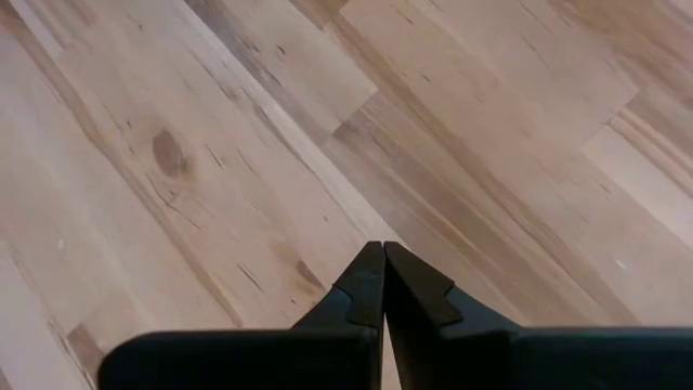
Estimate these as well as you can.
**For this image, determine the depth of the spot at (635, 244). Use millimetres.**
151

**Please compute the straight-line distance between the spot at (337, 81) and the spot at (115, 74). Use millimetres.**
140

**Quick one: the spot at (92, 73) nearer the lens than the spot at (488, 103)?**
no

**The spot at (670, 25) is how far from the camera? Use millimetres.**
160

